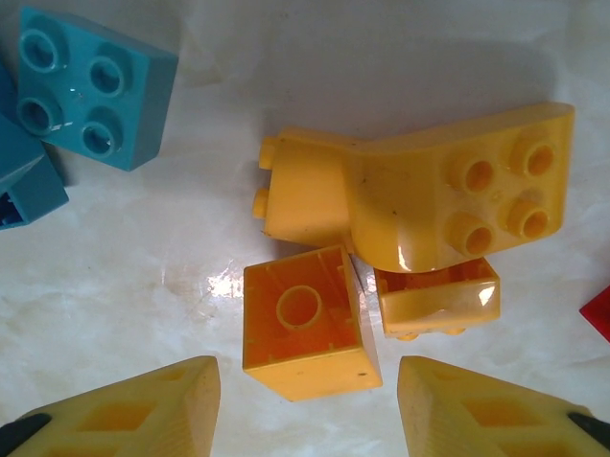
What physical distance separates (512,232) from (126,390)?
0.305ft

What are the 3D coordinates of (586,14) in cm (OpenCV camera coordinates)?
(7.3, -5.6, 9.8)

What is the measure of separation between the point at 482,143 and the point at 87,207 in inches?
4.92

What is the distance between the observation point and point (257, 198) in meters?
0.113

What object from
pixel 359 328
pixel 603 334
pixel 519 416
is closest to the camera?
pixel 519 416

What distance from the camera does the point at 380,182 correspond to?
8.9 centimetres

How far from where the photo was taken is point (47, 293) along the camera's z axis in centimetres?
14.7

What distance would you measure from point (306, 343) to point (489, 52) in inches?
3.65

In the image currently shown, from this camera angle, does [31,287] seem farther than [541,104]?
Yes

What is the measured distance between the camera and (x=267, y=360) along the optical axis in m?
0.096

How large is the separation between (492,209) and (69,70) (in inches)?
4.29

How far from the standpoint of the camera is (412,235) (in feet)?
0.299

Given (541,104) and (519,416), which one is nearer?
(519,416)

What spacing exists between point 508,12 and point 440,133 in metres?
0.038

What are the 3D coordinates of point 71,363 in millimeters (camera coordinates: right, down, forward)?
(-102, 59, 163)

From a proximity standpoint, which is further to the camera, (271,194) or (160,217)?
(160,217)

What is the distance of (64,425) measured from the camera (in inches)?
2.38

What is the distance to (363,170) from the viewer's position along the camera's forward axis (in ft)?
0.298

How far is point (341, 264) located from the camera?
10.6cm

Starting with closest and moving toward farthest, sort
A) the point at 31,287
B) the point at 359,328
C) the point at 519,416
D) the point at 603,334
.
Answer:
the point at 519,416 < the point at 359,328 < the point at 603,334 < the point at 31,287

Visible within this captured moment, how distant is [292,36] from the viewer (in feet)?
0.342

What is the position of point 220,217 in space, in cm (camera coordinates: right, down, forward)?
(-2.9, -0.4, 12.9)
